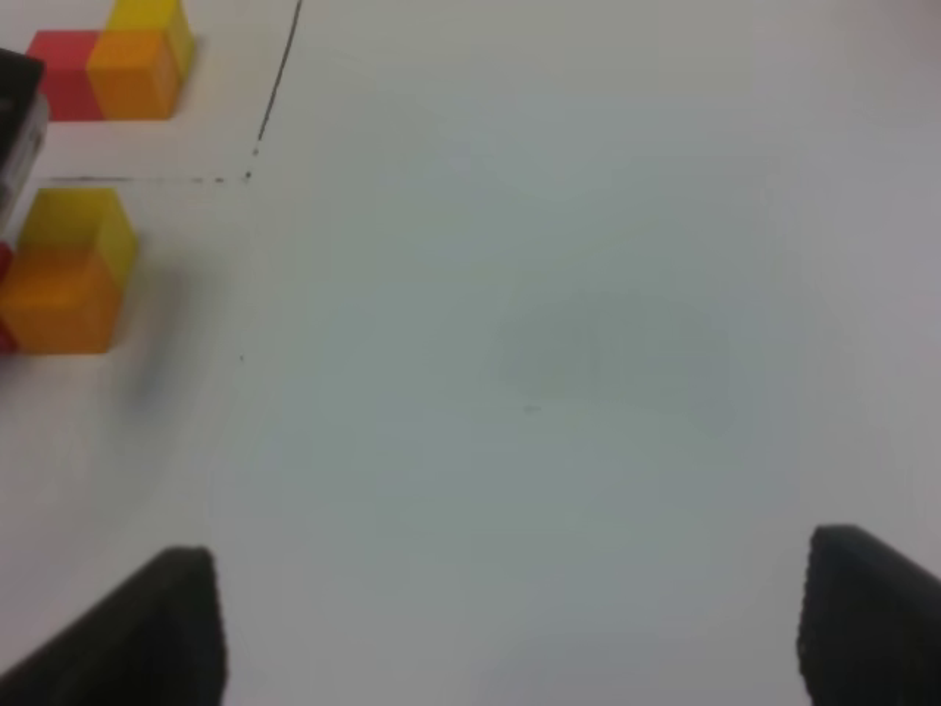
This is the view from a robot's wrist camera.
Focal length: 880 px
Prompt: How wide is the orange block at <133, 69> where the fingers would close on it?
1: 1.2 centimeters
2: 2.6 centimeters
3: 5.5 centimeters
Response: 3

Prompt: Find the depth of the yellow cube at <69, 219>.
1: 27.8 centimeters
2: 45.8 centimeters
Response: 2

